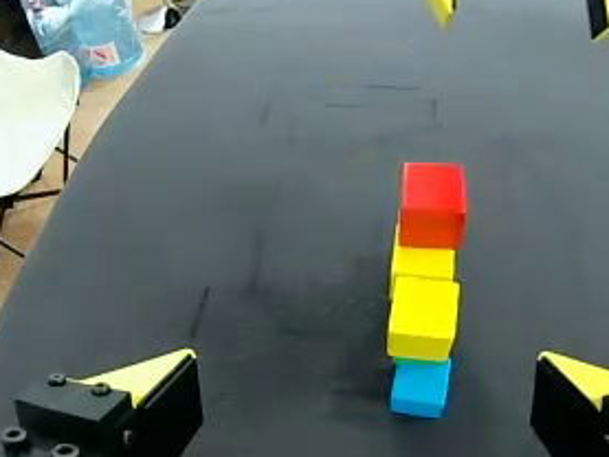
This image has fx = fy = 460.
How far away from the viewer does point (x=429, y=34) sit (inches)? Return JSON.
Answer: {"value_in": 20.1}
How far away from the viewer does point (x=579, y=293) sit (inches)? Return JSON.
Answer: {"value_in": 11.4}
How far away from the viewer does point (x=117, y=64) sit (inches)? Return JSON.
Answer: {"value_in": 75.4}
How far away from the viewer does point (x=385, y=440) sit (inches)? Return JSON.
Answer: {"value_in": 10.0}
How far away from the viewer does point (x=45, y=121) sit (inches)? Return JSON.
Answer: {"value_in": 45.6}
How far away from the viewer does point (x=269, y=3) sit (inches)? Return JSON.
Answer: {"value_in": 23.6}
